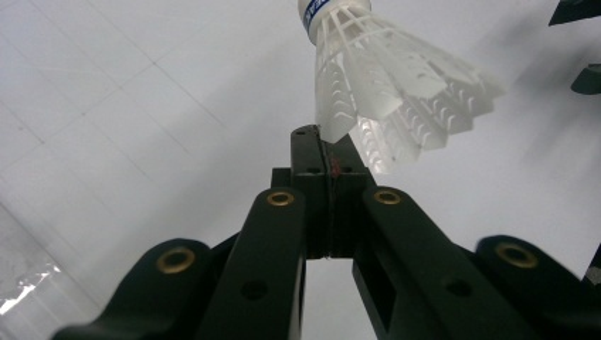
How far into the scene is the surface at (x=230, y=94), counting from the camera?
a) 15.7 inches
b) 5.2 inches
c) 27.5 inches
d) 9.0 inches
d) 9.0 inches
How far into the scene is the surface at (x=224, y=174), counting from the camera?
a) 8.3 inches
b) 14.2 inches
a) 8.3 inches
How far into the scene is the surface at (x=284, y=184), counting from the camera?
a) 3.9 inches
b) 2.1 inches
a) 3.9 inches
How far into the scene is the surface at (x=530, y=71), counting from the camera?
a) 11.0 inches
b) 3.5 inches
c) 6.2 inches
a) 11.0 inches
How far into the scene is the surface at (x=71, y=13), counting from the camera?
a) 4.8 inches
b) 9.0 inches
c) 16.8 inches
b) 9.0 inches
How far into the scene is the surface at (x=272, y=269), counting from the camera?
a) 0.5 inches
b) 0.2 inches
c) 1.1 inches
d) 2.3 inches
d) 2.3 inches
